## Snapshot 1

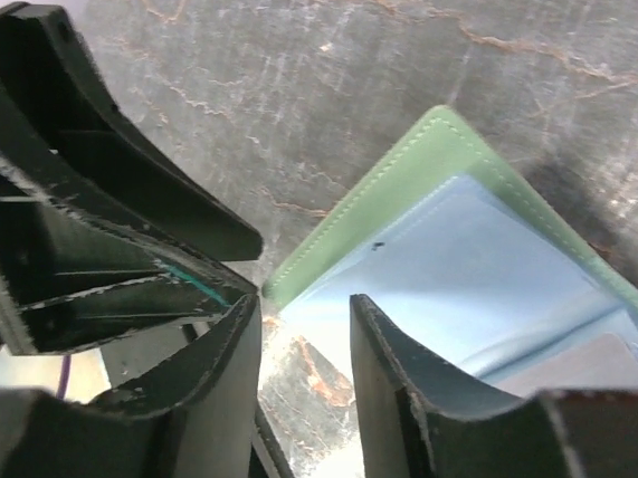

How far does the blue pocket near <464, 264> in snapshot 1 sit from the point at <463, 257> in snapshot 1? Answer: ~0.2 cm.
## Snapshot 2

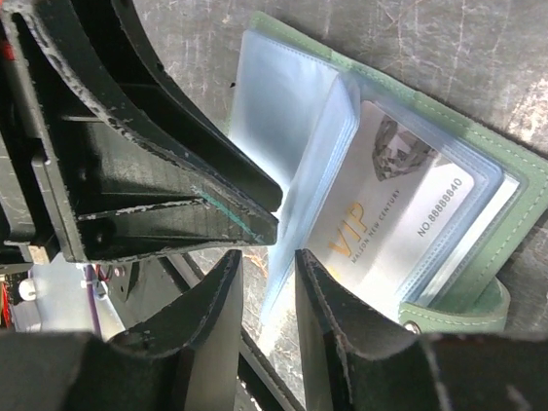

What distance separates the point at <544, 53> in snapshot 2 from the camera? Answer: ~12.7 cm.
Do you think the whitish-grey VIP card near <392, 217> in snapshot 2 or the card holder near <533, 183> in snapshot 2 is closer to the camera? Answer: The card holder.
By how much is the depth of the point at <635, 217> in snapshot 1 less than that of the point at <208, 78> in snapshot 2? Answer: 12.4 cm.
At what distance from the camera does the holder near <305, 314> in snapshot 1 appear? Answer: ~17.6 cm.
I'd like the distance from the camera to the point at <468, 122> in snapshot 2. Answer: ~14.5 cm.
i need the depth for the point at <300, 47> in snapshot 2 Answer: ~20.1 cm.
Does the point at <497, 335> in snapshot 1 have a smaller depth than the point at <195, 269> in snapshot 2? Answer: Yes.
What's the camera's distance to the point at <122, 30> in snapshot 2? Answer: ~16.4 cm.
